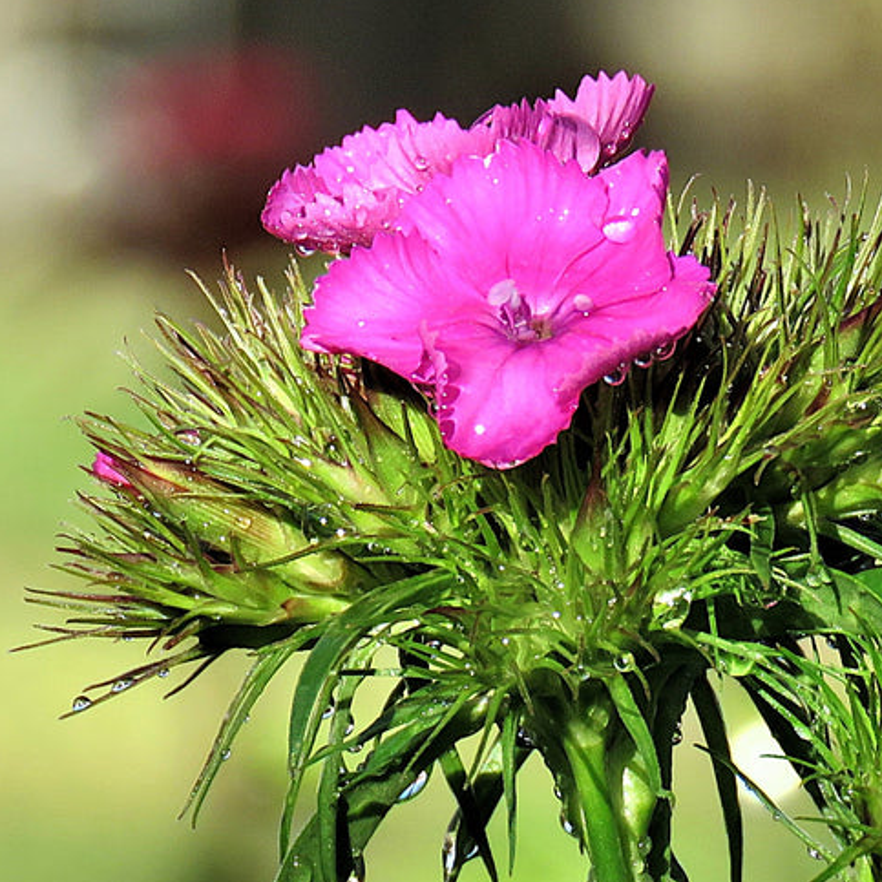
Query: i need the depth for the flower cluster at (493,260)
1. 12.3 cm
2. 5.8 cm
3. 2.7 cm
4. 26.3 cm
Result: 4.
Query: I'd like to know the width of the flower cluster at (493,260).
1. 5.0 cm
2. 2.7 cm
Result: 2.
